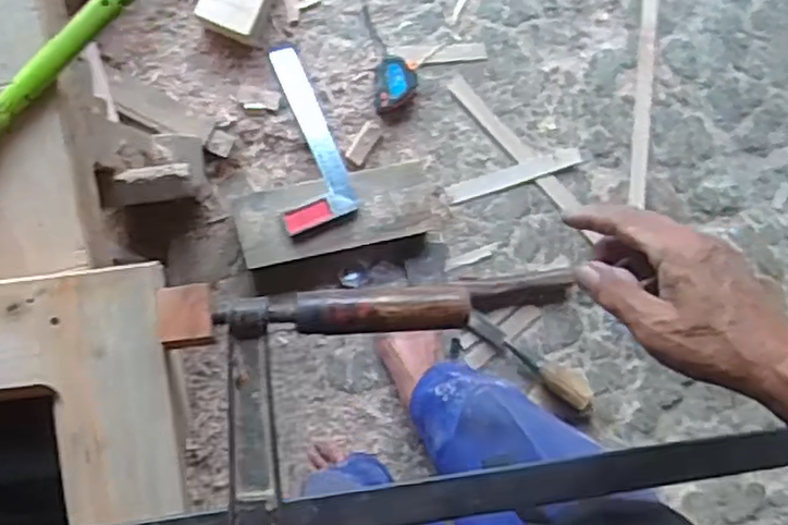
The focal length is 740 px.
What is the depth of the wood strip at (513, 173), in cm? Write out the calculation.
Edges: (445, 199), (580, 154)
Physical span ≈ 24.0 cm
Apparent span = √((580 - 445)² + (199 - 154)²) = 142 px
Depth = focal length · physical span / apparent span = 740 · 24.0 / 142 = 125.1 cm
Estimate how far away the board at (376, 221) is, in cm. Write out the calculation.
Edges: (236, 236), (435, 192)
Physical span ≈ 33.2 cm
Apparent span = √((435 - 236)² + (236 - 192)²) = 204 px
Depth = focal length · physical span / apparent span = 740 · 33.2 / 204 = 120.4 cm
